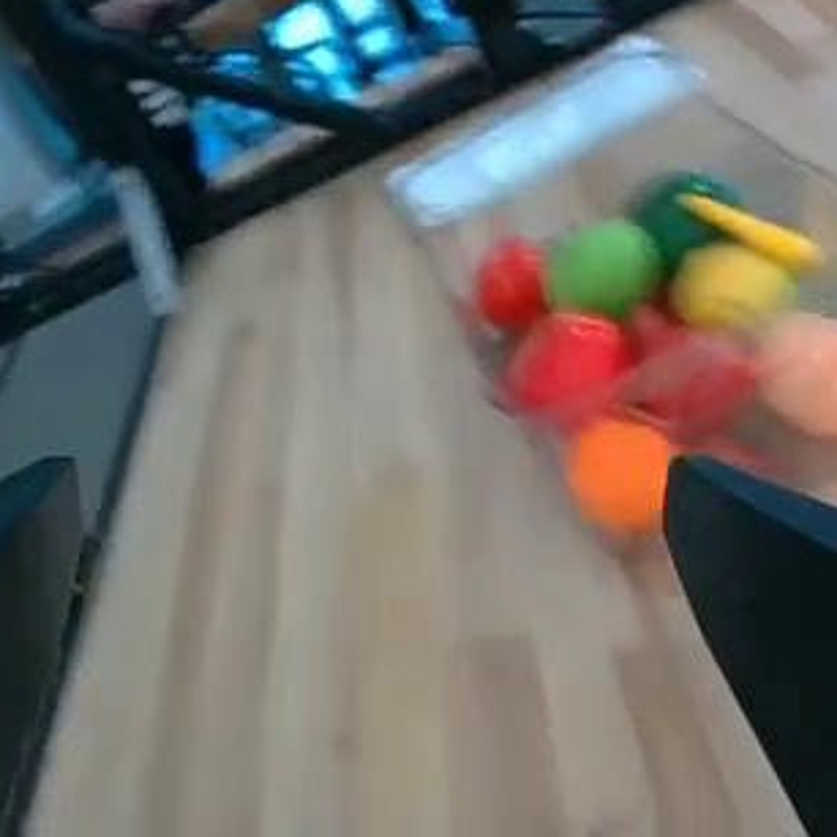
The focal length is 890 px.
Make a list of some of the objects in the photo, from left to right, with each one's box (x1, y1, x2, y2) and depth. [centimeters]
- red fruit: [474, 240, 548, 333], 50.7 cm
- red fruit: [507, 314, 630, 420], 41.5 cm
- green fruit: [548, 221, 660, 319], 44.7 cm
- orange fruit: [564, 420, 673, 534], 36.9 cm
- red fruit: [627, 333, 755, 436], 37.1 cm
- green fruit: [630, 172, 742, 275], 45.8 cm
- yellow lemon: [671, 243, 793, 330], 41.3 cm

